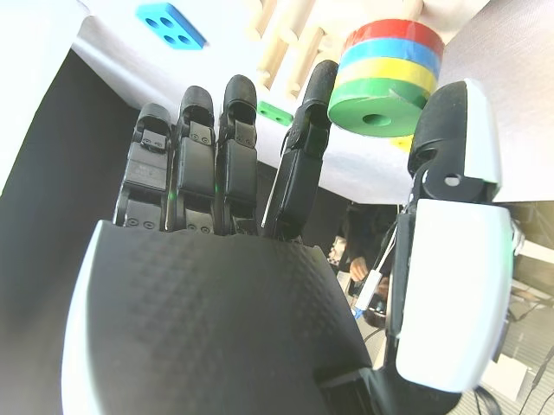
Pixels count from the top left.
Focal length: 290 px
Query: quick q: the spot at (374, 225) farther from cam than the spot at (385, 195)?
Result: yes
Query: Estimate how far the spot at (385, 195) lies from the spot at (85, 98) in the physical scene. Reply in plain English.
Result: Looks like 0.596m.
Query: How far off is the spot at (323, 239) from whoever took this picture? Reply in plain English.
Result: It's 1.115m away.
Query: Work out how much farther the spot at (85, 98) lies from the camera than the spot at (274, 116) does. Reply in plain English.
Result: 0.165m, approximately.
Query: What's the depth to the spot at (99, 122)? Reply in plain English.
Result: Around 0.573m.
